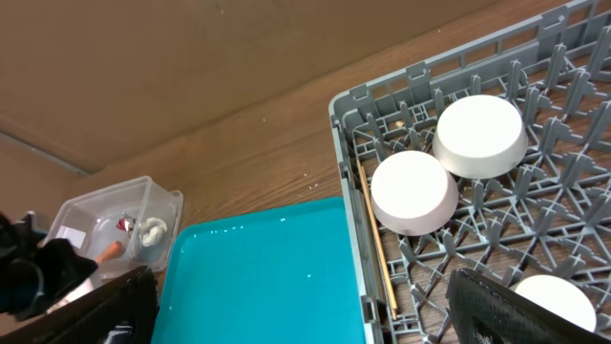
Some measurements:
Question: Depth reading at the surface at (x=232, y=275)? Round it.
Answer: Roughly 57 cm from the viewpoint.

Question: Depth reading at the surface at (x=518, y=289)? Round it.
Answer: Roughly 28 cm from the viewpoint.

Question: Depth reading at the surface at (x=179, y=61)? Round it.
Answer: Roughly 67 cm from the viewpoint.

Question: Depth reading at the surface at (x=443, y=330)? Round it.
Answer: Roughly 38 cm from the viewpoint.

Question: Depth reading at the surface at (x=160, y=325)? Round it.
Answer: Roughly 59 cm from the viewpoint.

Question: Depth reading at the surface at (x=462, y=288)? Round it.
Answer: Roughly 9 cm from the viewpoint.

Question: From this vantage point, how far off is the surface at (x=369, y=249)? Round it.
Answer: 43 cm.

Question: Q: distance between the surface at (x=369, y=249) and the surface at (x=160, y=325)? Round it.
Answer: Just about 44 cm.

